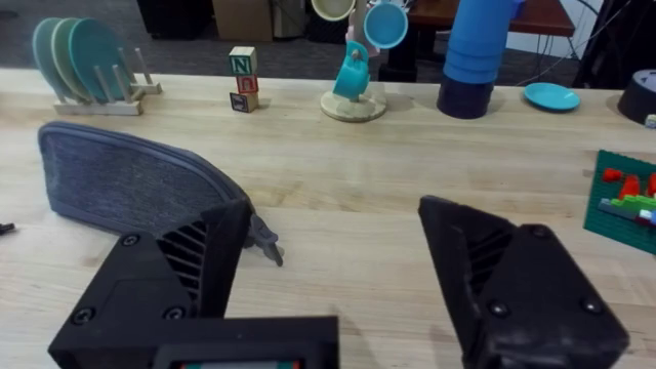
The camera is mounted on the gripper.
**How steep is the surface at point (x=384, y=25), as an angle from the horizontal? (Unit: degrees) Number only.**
86

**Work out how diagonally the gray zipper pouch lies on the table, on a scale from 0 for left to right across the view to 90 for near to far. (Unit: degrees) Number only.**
17

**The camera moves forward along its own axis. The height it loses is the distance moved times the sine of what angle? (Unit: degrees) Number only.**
41

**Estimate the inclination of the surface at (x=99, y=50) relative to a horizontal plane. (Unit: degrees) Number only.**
81

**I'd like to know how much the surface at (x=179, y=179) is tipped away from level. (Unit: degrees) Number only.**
59

